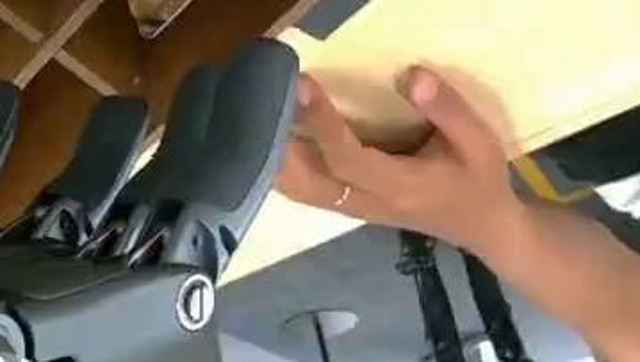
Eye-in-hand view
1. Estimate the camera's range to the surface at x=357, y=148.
about 0.405 metres
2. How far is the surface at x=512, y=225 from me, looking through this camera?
about 0.449 metres
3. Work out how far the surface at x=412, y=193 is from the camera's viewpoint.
about 0.424 metres
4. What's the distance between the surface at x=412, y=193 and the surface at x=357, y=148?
about 0.041 metres
